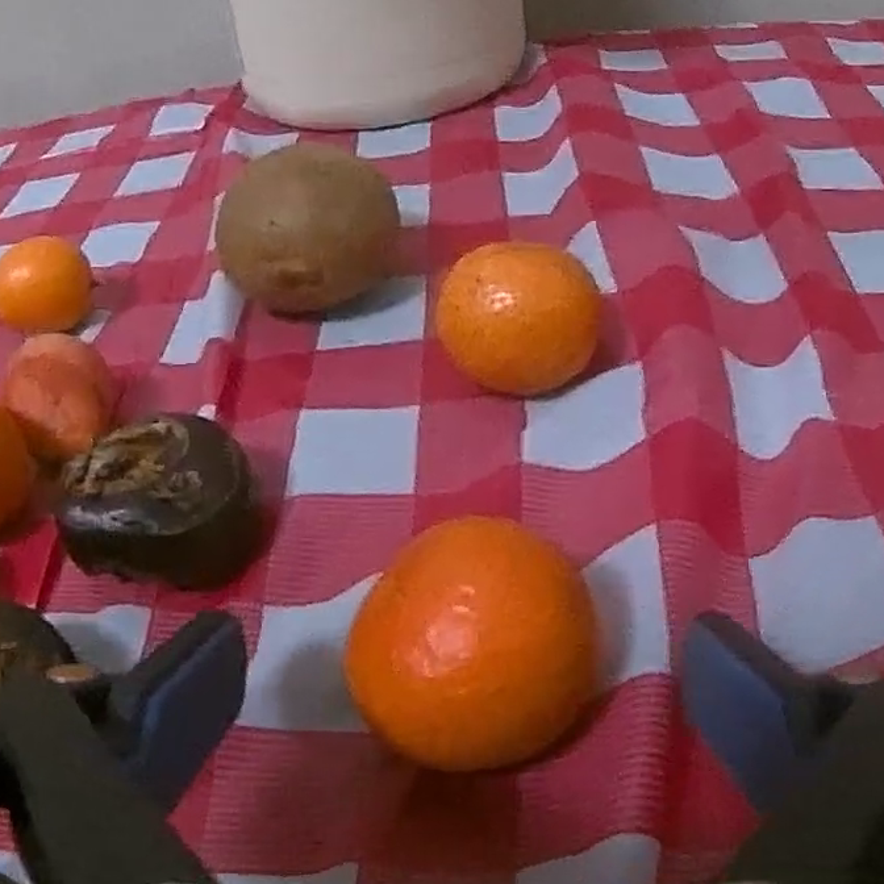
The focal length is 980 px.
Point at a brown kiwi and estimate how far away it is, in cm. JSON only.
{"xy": [307, 228], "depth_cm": 25.3}
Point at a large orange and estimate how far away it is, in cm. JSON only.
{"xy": [474, 643], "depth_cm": 13.7}
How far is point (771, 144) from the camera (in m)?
0.320
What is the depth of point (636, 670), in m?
0.155
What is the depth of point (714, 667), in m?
0.113
